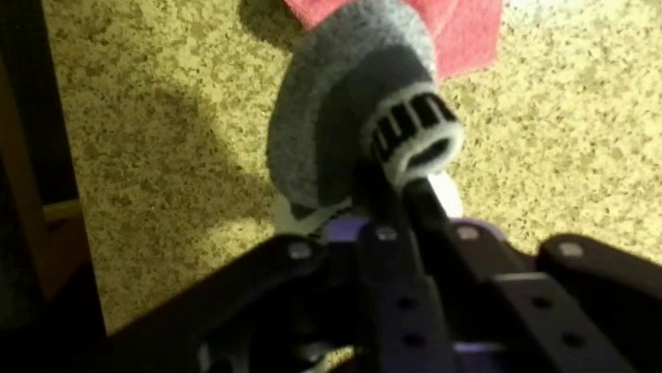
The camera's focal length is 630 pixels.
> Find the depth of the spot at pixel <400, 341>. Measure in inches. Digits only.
3.6
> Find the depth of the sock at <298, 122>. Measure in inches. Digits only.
6.5
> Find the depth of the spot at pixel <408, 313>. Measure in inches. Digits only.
3.8
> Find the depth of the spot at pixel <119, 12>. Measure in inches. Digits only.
14.7
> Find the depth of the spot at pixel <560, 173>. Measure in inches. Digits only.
16.4
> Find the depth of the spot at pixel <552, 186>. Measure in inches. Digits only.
16.5
